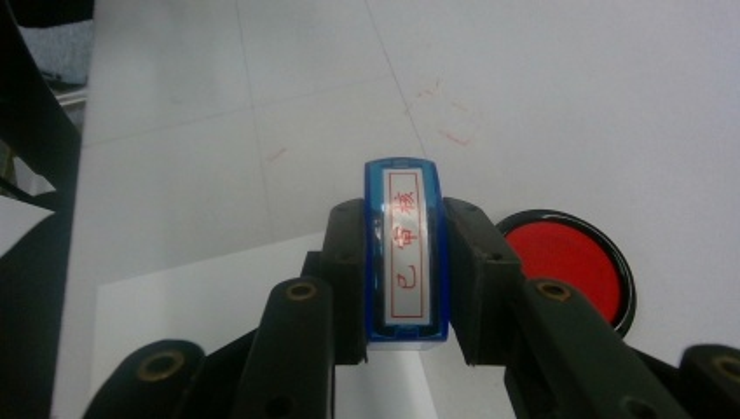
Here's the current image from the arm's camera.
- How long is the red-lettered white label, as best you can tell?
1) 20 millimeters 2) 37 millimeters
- 2
